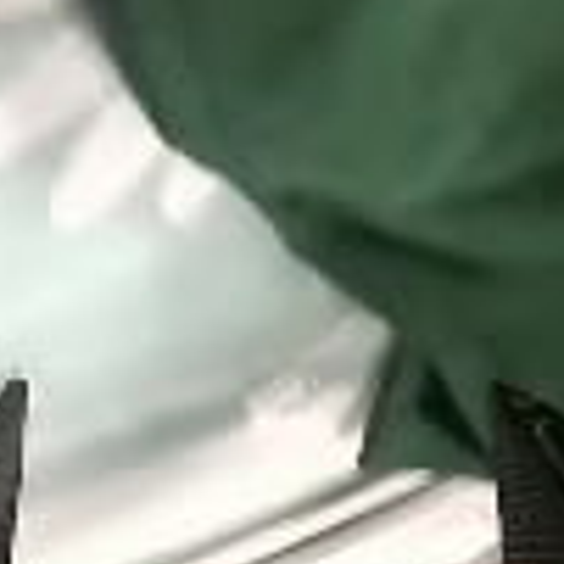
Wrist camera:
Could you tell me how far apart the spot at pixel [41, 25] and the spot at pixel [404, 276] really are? 12.5 cm
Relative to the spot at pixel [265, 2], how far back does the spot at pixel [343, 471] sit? 16.6 cm
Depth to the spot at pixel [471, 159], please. 25.3 cm
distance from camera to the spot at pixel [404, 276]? 26.9 cm
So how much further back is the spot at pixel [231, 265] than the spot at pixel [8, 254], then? 3.9 cm
